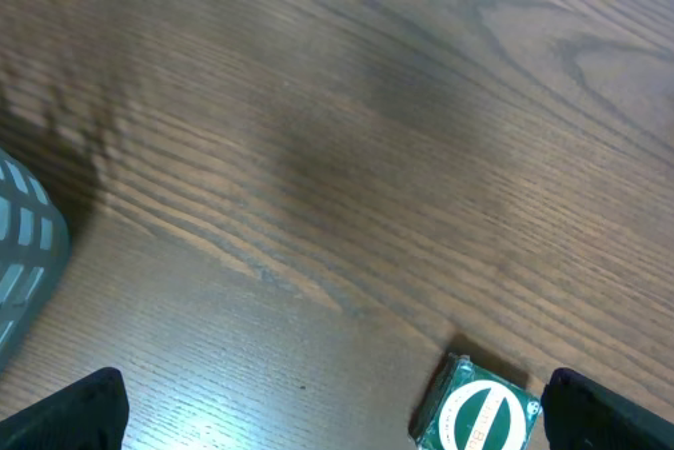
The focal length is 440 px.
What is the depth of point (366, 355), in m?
0.291
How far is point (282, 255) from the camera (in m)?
0.296
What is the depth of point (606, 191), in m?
0.326
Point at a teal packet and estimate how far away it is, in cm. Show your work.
Position in the image: (478, 411)
Opposite edges: (426, 395), (526, 445)
Size in pixels = sqrt((526 - 426)^2 + (445 - 395)^2) = 112 px
Real size ≈ 6.7 cm
Distance from the camera = focal length * real size / size in pixels = 440 * 6.7 / 112 = 26.3 cm
